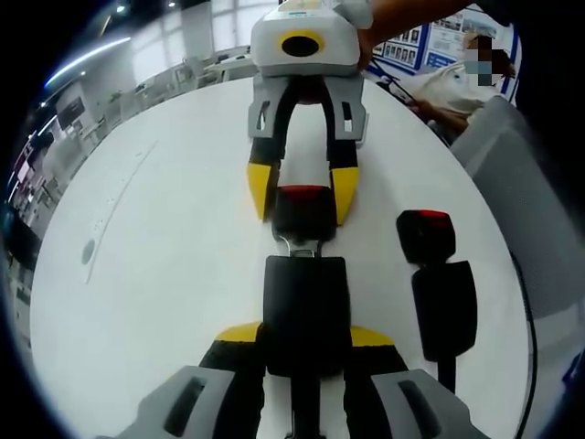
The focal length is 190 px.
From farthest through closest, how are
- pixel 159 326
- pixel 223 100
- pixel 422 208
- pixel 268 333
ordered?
pixel 223 100
pixel 422 208
pixel 159 326
pixel 268 333

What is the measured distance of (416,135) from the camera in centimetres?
28.2

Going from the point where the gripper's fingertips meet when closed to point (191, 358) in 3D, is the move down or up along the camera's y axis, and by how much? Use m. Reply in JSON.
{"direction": "down", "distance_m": 0.033}

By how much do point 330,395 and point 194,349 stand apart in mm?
103

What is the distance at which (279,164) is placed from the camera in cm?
16.5

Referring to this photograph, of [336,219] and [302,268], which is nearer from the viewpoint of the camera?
[302,268]

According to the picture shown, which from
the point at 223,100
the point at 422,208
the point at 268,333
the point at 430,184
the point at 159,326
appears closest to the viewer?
the point at 268,333

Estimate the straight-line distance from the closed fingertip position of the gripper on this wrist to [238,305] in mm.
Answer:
53

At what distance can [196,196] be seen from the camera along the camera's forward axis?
0.189 meters

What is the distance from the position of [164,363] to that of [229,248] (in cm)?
11.8

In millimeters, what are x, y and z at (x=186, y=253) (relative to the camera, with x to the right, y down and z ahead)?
(-104, 16, 153)

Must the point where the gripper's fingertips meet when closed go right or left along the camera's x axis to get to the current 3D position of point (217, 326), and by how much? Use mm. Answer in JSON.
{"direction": "left", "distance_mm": 65}

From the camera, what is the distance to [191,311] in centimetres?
12.7

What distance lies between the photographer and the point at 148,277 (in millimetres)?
138

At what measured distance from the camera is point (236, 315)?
0.128m

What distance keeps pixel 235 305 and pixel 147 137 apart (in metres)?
0.442

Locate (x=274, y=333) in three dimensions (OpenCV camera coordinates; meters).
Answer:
(-0.014, 0.051, 0.093)

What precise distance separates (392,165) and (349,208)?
0.347 feet

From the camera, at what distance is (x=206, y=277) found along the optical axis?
143mm

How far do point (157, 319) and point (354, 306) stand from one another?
0.161m

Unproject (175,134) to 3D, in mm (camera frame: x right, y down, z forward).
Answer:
(-241, -195, 280)

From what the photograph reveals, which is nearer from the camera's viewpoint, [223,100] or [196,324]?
[196,324]

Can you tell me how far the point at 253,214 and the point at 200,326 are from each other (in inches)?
4.25

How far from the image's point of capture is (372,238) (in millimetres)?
164

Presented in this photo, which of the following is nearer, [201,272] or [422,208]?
[201,272]

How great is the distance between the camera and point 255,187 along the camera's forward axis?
161 millimetres

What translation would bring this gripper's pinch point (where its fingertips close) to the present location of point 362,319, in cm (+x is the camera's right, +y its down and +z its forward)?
(4.1, 0.2, 1.2)
